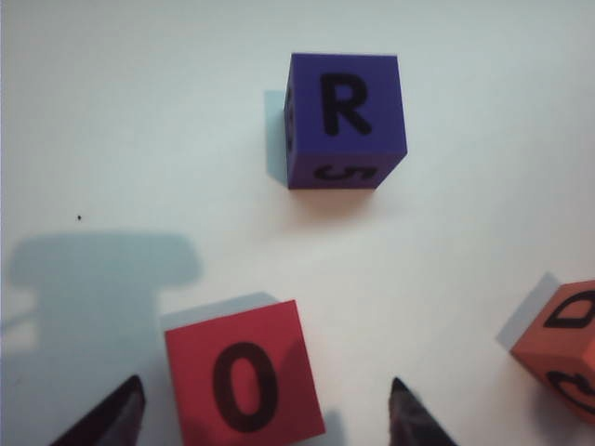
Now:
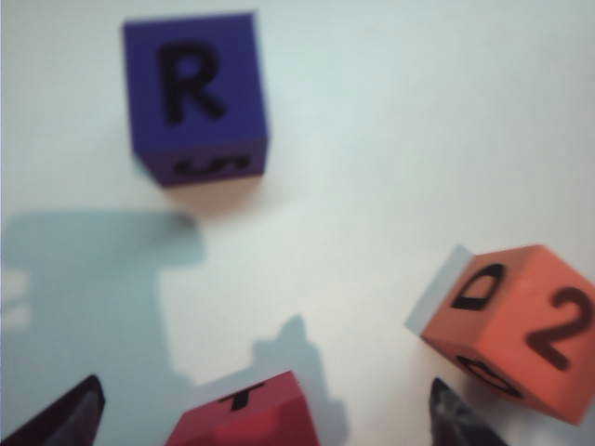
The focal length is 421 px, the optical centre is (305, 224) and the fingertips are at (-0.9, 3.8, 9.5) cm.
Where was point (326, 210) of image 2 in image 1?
[431, 226]
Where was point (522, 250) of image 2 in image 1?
out of view
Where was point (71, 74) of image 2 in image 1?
[226, 85]
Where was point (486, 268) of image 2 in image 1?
[579, 293]
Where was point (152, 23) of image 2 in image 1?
[320, 55]
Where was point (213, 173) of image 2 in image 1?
[341, 180]
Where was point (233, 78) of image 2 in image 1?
[381, 105]
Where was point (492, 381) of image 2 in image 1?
[582, 401]
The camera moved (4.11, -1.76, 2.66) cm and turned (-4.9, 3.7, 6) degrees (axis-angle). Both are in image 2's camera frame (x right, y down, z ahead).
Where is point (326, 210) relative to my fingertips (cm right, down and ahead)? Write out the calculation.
Match in image 1: (431, 226)
Lens distortion: small
With the camera's turn undone = (431, 226) rotated by (4.9, -3.7, -6) degrees = (400, 179)
Disparity in x = 400 - 326 = 74 px
Pixels from centre = 400 - 305 = 95 px
Depth = (focal length × move right - pixels from centre × move ahead) / disparity = (421 × 4.11 - 95 × 2.66) / 74 = (1730.31 - 252.7) / 74 = 1477.61 / 74 = 20.0 cm
Right of the camera = (x - centre x) × depth / focal length = (326 - 305) × 20.0 / 421 = 1.0 cm
Down from the camera = (y - centre y) × depth / focal length = (210 - 224) × 20.0 / 421 = -0.7 cm
From the fingertips = (right, down, depth) - fingertips = (1.0, -0.7, 20.0) - (-0.9, 3.8, 9.5) = (1.9, -4.5, 10.5) cm
Would closing now pinch that exact spot? no
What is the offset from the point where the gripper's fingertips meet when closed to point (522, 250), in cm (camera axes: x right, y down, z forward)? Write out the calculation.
Match in image 1: out of view, so can't triangulate
Estimated depth ≈ 17.4 cm
Right of the camera = (x - centre x) × depth / focal length = (522 - 305) × 17.4 / 421 = 9.0 cm
Down from the camera = (y - centre y) × depth / focal length = (250 - 224) × 17.4 / 421 = 1.1 cm
From the fingertips = (right, down, depth) - fingertips = (9.0, 1.1, 17.4) - (-0.9, 3.8, 9.5) = (9.9, -2.7, 7.9) cm
Would closing now pinch that exact spot? no
